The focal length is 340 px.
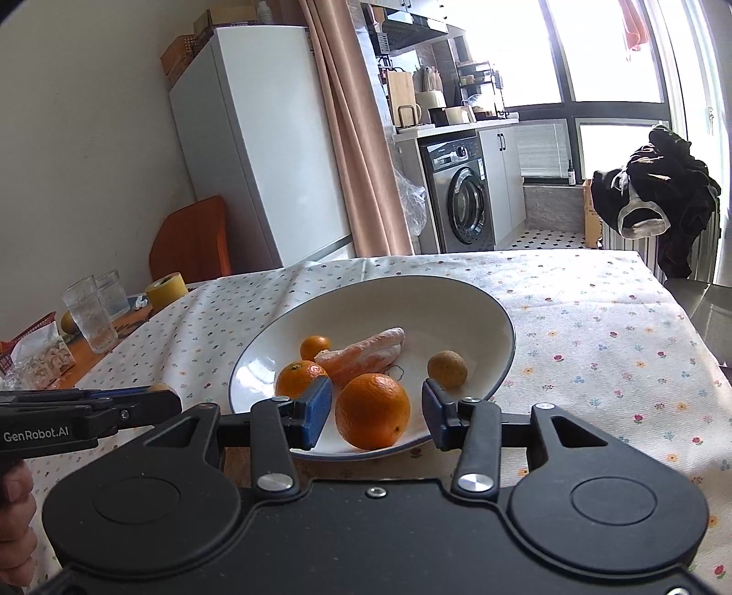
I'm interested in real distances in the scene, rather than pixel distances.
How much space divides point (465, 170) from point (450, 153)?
0.548 ft

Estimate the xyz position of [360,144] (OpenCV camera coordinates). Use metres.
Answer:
(-0.059, -0.581, 1.165)

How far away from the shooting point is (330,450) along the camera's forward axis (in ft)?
0.62

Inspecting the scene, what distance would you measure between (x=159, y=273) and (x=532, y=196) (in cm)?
253.4

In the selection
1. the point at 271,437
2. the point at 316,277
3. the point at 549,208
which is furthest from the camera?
the point at 549,208

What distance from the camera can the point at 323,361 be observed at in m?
0.24

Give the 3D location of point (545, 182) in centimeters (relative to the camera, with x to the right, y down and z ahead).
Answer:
(134.6, -94.8, 236.0)

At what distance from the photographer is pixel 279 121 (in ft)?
3.18

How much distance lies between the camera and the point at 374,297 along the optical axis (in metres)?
0.32

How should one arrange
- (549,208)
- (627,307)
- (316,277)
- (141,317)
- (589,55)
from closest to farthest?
(627,307), (316,277), (141,317), (589,55), (549,208)

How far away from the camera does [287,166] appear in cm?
102.4

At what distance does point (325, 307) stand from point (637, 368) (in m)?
0.27

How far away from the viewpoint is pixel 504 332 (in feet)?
0.70

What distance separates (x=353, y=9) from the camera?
102.4 cm

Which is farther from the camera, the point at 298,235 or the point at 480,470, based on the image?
the point at 298,235

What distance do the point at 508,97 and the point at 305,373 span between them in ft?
9.29

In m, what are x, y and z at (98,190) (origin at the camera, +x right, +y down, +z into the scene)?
(-1.091, -0.439, 0.952)

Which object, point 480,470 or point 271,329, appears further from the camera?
point 271,329

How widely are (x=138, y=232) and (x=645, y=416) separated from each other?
153.6 centimetres

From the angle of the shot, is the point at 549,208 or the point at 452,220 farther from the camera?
the point at 549,208

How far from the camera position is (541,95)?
2.05 meters

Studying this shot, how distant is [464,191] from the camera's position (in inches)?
69.73

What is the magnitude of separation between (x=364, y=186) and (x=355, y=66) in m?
0.48
